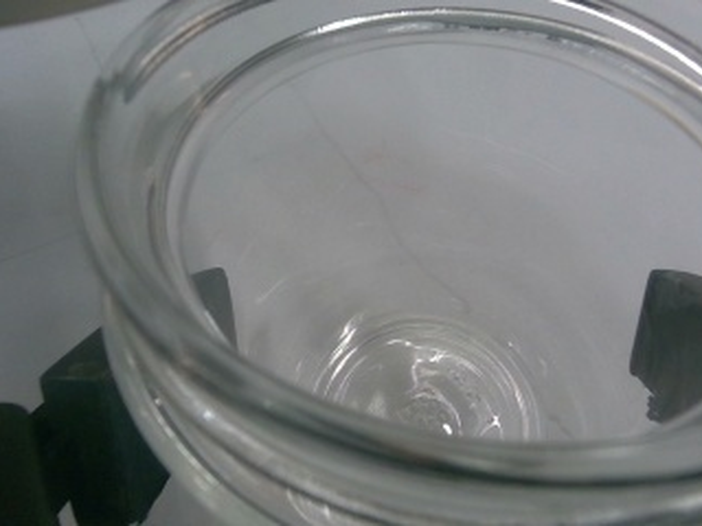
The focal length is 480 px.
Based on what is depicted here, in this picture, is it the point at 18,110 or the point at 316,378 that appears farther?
the point at 18,110

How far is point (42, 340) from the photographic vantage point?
20.8 centimetres

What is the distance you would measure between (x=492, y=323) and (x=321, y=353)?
0.076 m

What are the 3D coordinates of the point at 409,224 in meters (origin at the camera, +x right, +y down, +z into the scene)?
(0.029, -0.019, 0.237)

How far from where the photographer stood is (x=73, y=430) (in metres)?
0.063

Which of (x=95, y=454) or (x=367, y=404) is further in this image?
(x=367, y=404)

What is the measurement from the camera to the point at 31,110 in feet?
1.006

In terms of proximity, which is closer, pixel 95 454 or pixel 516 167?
pixel 95 454

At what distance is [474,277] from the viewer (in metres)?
0.221

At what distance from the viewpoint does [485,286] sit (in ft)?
0.714

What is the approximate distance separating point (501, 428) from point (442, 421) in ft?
0.075

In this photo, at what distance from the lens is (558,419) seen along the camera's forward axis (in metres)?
0.181

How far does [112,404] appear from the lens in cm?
6.4

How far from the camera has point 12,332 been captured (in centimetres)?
21.1

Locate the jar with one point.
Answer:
(453,437)

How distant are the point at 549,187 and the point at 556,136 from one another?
3.6 cm

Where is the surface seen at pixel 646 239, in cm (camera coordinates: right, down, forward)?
(14.9, -1.2, 22.9)
